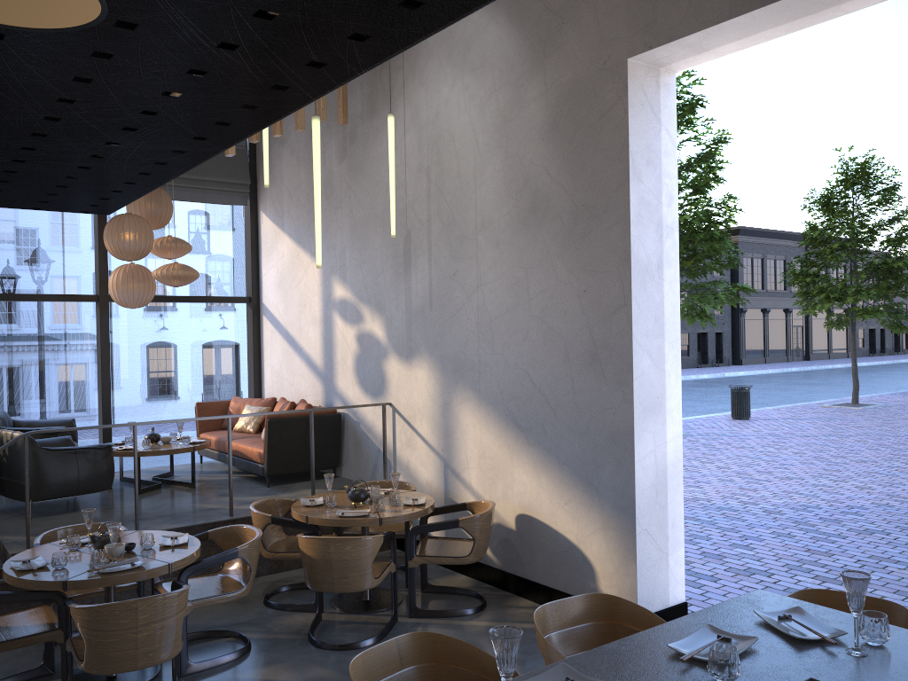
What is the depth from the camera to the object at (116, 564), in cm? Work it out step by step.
Opposite edges: (92, 571), (140, 561)
Actual size parallel to the image plane ~ 28.1 cm
Size in pixels = sqrt((140 - 92)**2 + (571 - 561)**2) = 49 px
Focal length ~ 790 px
Depth = focal length * actual size / size in pixels = 790 * 28.1 / 49 = 453.0 cm
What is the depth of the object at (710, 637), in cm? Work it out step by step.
Opposite edges: (678, 652), (757, 637)
Actual size parallel to the image plane ~ 23.5 cm
Size in pixels = sqrt((757 - 678)**2 + (652 - 637)**2) = 80 px
Depth = focal length * actual size / size in pixels = 790 * 23.5 / 80 = 232.1 cm
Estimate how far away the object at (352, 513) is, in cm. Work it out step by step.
Opposite edges: (335, 512), (374, 512)
Actual size parallel to the image plane ~ 27.6 cm
Size in pixels = 374 - 335 = 39 px
Depth = focal length * actual size / size in pixels = 790 * 27.6 / 39 = 559.1 cm
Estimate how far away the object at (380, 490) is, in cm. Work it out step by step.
Opposite edges: (366, 488), (393, 490)
Actual size parallel to the image plane ~ 22.6 cm
Size in pixels = sqrt((393 - 366)**2 + (490 - 488)**2) = 27 px
Depth = focal length * actual size / size in pixels = 790 * 22.6 / 27 = 661.3 cm
